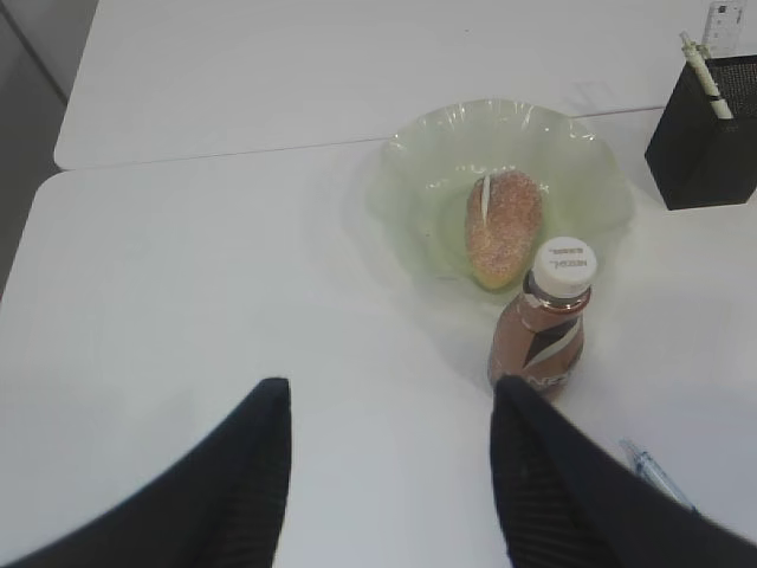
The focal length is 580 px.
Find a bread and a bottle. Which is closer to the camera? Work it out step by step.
Bread: at (503, 224), depth ~ 46.1 cm
Bottle: at (537, 343), depth ~ 35.6 cm
Compare the depths: 35.6 < 46.1
Answer: bottle
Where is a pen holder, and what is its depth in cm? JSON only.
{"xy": [700, 156], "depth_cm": 48.0}
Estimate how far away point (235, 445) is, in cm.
8.9
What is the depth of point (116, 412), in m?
0.46
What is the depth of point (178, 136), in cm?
63.0
